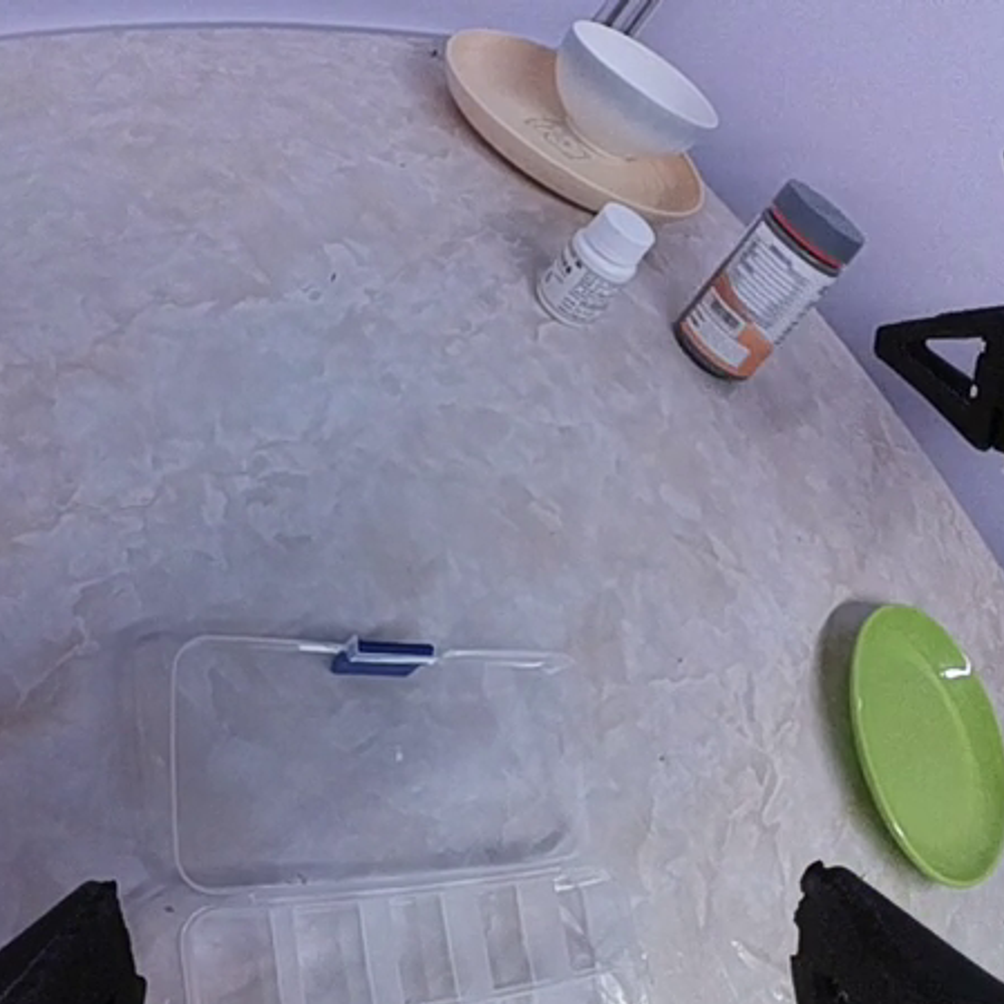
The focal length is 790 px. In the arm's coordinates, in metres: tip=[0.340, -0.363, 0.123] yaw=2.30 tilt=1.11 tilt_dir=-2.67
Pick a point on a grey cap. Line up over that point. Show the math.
Grey cap: pixel (801, 206)
Going straight down, the gripper lands at: (261, 959)
Gap right in the picture ~ 0.201 m
Gap up in the picture ~ 0.321 m
Picture right, in the arm's axes = (cos(yaw), sin(yaw)) = (cos(2.30), sin(2.30)) = (-0.666, 0.746)
Picture up, in the arm's axes = (-sin(yaw), cos(yaw)) = (-0.746, -0.666)
Move = gap right * picture right + gap up * picture up = 0.201 * (-0.666, 0.746) + 0.321 * (-0.746, -0.666) = (-0.373, -0.064) m
Goal = tip + move = (0.340, -0.363) + (-0.373, -0.064) = (-0.033, -0.427) m
Distance to move = sqrt((-0.373)**2 + (-0.064)**2) = 0.378 m
Already lined up (within 0.02 m)? 0.378 >= 0.02, so no
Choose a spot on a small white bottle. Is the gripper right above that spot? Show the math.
Small white bottle: pixel (598, 262)
Going straight down, the gripper lands at: (261, 959)
Gap right in the picture ~ 0.110 m
Gap up in the picture ~ 0.284 m
Picture right, in the arm's axes = (cos(yaw), sin(yaw)) = (cos(2.30), sin(2.30)) = (-0.666, 0.746)
Picture up, in the arm's axes = (-sin(yaw), cos(yaw)) = (-0.746, -0.666)
Move = gap right * picture right + gap up * picture up = 0.110 * (-0.666, 0.746) + 0.284 * (-0.746, -0.666) = (-0.285, -0.107) m
Goal = tip + move = (0.340, -0.363) + (-0.285, -0.107) = (0.055, -0.470) m
Distance to move = sqrt((-0.285)**2 + (-0.107)**2) = 0.304 m
Lined up (within 0.02 m)? 0.304 >= 0.02, so no
